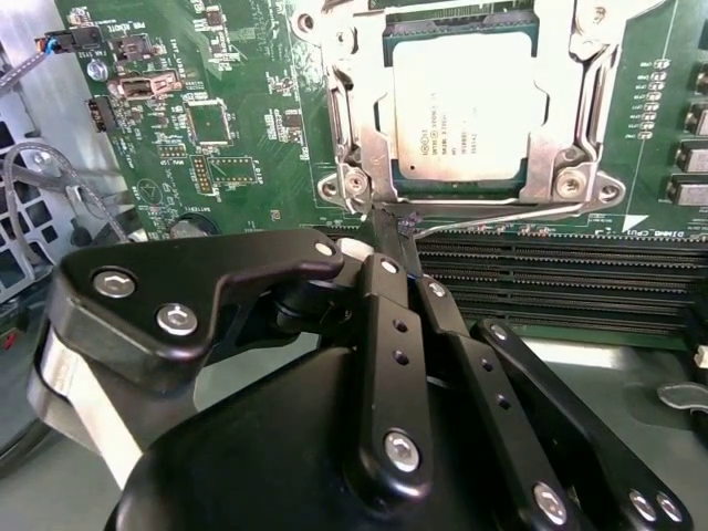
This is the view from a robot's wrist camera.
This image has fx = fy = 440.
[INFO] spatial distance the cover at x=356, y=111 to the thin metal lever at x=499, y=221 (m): 0.061
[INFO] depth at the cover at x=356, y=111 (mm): 140
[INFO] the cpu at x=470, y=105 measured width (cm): 3.8
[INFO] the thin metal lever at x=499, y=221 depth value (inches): 6.0
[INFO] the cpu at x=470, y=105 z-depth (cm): 12.9
